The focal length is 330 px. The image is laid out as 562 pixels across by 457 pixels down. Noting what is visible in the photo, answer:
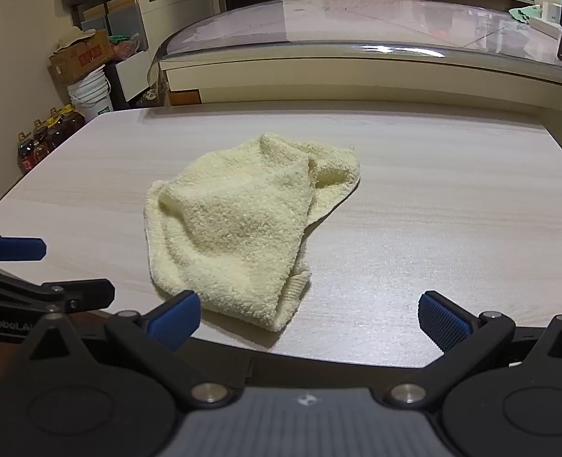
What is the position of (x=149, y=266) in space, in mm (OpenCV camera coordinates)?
(-112, 33, 272)

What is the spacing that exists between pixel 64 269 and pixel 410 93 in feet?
1.594

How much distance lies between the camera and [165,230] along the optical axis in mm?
291

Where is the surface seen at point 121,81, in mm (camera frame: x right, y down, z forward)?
(-1204, -1061, 2143)

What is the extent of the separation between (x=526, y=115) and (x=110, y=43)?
100.55 inches

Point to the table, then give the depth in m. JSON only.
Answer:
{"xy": [466, 226], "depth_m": 0.255}

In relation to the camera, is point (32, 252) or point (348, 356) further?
point (32, 252)

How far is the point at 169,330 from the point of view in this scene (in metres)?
0.104

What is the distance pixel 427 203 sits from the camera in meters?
0.282

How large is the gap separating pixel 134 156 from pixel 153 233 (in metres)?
0.186

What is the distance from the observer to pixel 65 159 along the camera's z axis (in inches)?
18.38

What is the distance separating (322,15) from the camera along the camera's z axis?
604 mm

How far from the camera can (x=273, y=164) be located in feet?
1.051

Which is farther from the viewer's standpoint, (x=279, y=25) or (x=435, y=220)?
(x=279, y=25)

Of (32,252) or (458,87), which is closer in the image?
(32,252)

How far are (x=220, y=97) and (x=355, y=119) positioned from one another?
233mm

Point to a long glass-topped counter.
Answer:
[398, 39]

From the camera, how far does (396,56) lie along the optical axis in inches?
15.53

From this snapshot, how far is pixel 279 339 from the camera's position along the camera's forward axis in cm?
20.9
